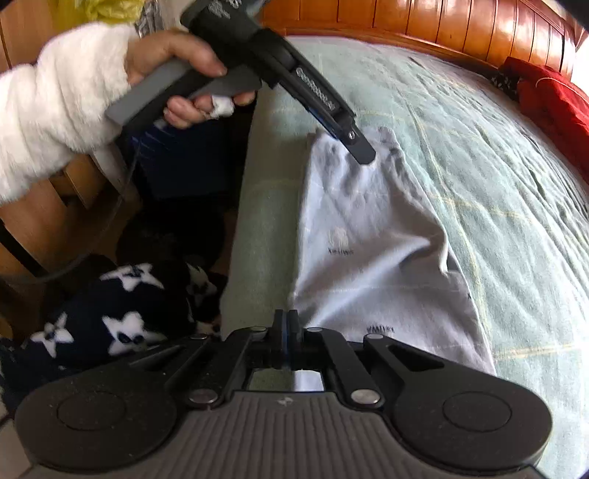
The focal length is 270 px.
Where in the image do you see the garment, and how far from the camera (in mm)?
[368, 236], 206 mm

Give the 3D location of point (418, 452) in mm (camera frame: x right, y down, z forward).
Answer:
(25, 38, 37)

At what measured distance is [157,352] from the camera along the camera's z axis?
74 mm

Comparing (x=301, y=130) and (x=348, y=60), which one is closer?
(x=301, y=130)

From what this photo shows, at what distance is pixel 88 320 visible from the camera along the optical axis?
0.209m

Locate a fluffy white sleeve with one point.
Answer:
(55, 107)

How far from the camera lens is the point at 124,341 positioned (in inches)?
8.29

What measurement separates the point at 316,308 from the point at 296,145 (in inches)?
7.49

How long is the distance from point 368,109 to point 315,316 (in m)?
0.307

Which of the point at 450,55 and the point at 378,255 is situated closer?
the point at 378,255

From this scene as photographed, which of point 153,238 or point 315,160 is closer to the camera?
point 315,160

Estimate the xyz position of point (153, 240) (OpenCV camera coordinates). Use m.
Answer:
(-0.440, -0.045, 0.834)

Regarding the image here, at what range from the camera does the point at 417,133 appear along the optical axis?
310mm

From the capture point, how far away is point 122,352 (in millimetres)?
206

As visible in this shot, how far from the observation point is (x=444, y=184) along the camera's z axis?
0.837ft

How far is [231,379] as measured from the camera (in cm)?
6.3

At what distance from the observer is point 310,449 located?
4.1 cm

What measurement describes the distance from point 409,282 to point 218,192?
782 millimetres

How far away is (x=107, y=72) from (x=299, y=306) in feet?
0.794
